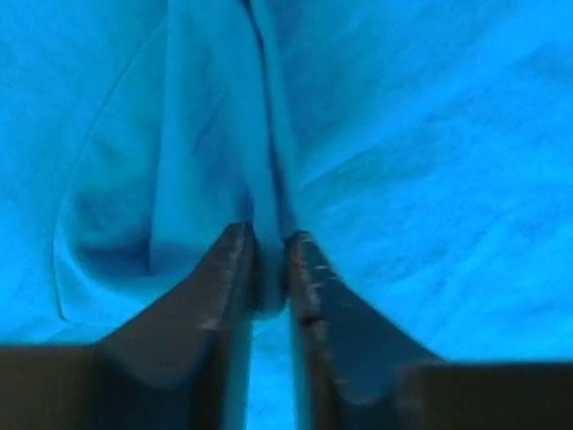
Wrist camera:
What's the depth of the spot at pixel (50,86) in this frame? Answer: 15.4 centimeters.
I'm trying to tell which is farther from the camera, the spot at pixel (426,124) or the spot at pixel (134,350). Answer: The spot at pixel (426,124).
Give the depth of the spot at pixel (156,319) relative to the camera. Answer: 9.4 centimeters.
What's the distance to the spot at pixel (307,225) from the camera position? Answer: 16.8 centimeters.
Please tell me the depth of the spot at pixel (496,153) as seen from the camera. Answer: 16.2 centimeters.
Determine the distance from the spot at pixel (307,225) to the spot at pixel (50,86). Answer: 7.0 centimeters.
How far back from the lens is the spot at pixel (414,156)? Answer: 16.2 centimeters.
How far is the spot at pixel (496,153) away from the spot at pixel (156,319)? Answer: 10.2 centimeters.
